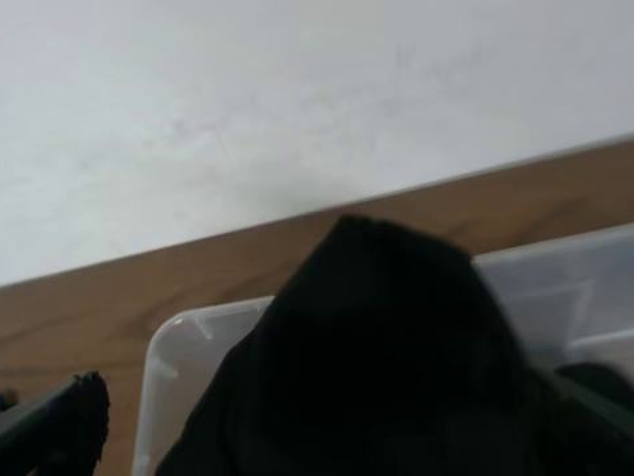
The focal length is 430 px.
Please report the distance between the fingertips and the container at (609,295). [millimetres] Tell me briefly.
The fingertips are 293 mm from the container at (609,295).
